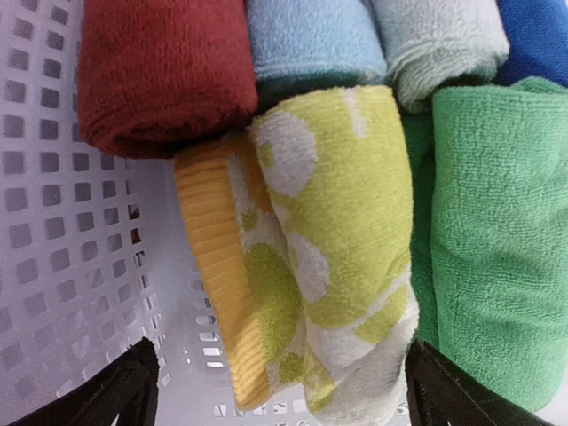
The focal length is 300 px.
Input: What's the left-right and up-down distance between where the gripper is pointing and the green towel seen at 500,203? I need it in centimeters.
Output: 7.1 to the right and 5.4 up
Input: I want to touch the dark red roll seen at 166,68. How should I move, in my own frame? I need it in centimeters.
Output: 2.9 to the left, 9.0 up and 1.1 forward
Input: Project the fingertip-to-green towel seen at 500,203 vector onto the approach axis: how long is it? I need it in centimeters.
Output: 1.2
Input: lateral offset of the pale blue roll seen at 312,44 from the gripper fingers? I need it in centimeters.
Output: 0.9 to the right
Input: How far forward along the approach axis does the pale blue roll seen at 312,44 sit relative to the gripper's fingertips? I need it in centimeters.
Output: 3.3
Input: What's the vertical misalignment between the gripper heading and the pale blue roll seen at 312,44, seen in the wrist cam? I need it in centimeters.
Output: 9.6 up
